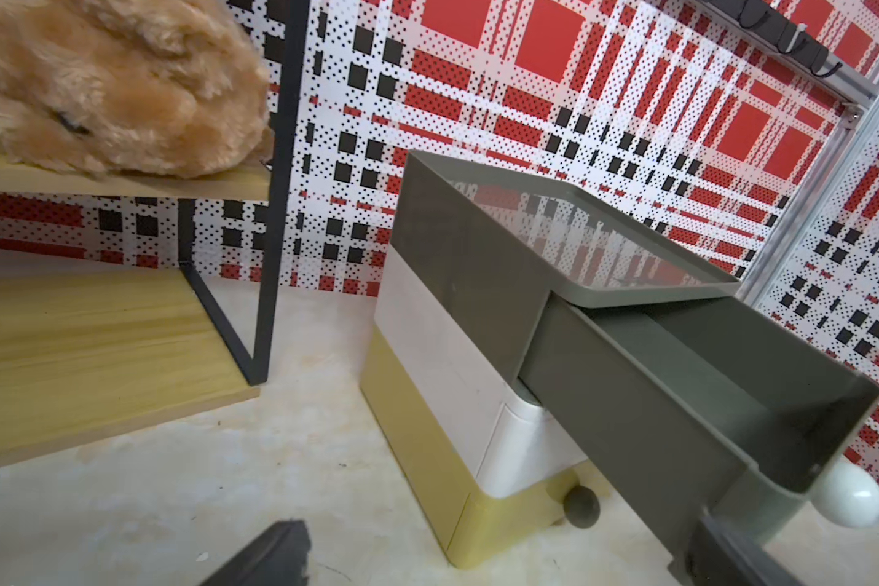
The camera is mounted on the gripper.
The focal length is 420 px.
Q: What displacement of the yellow tier near (411,420), in camera-frame left/right, up/down and forward/back, would make it coincide with the drawer near (635,401)? Use inches.
A: 5.0 to the right, 1.8 up, 5.7 back
Q: Moving the dark knob near (581,507) toward the drawer near (635,401): up or down, as seen in the picture?
A: up
Q: If the yellow tier near (411,420) stays put, which way does the dark knob near (581,507) go to reach it, right or left?
A: left
Q: is the drawer near (635,401) closer to the camera than the dark knob near (581,507) or farther? one word please
A: closer
